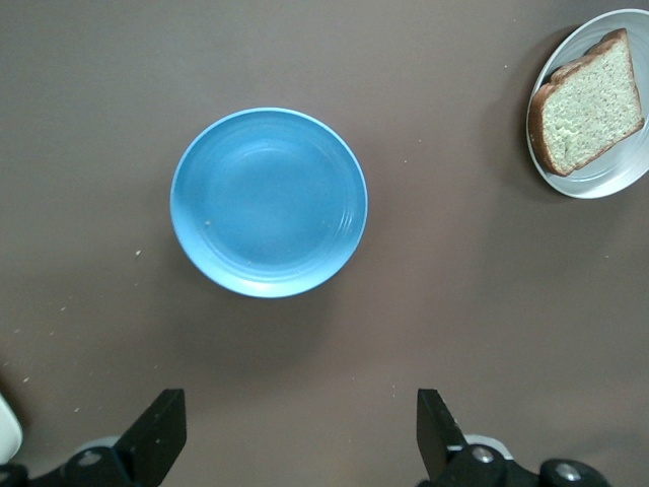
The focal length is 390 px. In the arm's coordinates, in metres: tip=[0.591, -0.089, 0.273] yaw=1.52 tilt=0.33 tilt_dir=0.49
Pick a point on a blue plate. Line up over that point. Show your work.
Blue plate: pixel (269, 192)
Going straight down, the gripper lands at: (272, 214)
Offset right in the image ≈ -0.001 m
Offset up in the image ≈ 0.023 m
Image right, in the arm's axes = (cos(yaw), sin(yaw)) = (cos(1.52), sin(1.52)) = (0.051, 0.999)
Image up, in the arm's axes = (-sin(yaw), cos(yaw)) = (-0.999, 0.051)
Move = offset right × image right + offset up × image up = -0.001 × (0.051, 0.999) + 0.023 × (-0.999, 0.051) = (-0.023, 0.000) m
Goal = tip + move = (0.591, -0.089) + (-0.023, 0.000) = (0.568, -0.089) m
Length of the move = √((-0.023)² + 0.000²) = 0.023 m
Lined up before moving (within 0.02 m)? 0.023 ≥ 0.02, so no
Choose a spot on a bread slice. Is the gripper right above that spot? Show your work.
Bread slice: pixel (586, 109)
Going straight down, the gripper lands at: (272, 214)
Offset right in the image ≈ 0.339 m
Offset up in the image ≈ 0.100 m
Image right, in the arm's axes = (cos(yaw), sin(yaw)) = (cos(1.52), sin(1.52)) = (0.051, 0.999)
Image up, in the arm's axes = (-sin(yaw), cos(yaw)) = (-0.999, 0.051)
Move = offset right × image right + offset up × image up = 0.339 × (0.051, 0.999) + 0.100 × (-0.999, 0.051) = (-0.083, 0.344) m
Goal = tip + move = (0.591, -0.089) + (-0.083, 0.344) = (0.508, 0.255) m
Length of the move = √((-0.083)² + 0.344²) = 0.354 m
Lined up (within 0.02 m)? 0.354 ≥ 0.02, so no
